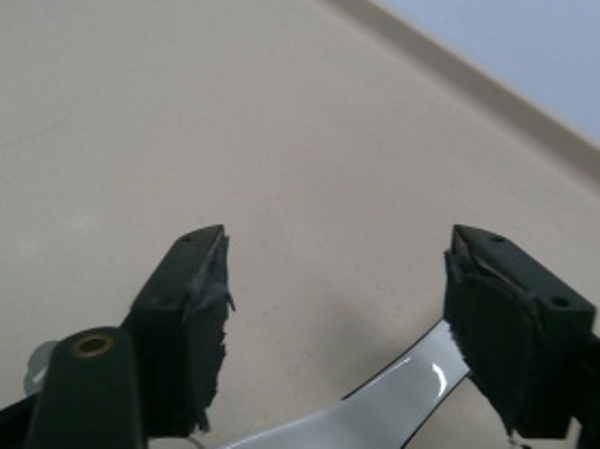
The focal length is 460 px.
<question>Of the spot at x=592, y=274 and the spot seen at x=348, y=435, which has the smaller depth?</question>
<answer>spot seen at x=348, y=435</answer>
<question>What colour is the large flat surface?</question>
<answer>Beige</answer>
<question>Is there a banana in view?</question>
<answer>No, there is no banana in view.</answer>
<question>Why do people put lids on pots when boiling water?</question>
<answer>A lid traps heat, so the water boils faster.</answer>
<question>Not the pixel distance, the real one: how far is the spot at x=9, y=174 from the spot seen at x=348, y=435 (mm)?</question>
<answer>152</answer>
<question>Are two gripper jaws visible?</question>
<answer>Yes, two jaws.</answer>
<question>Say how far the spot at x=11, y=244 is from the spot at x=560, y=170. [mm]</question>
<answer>196</answer>
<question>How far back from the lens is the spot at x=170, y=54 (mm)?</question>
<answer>203</answer>
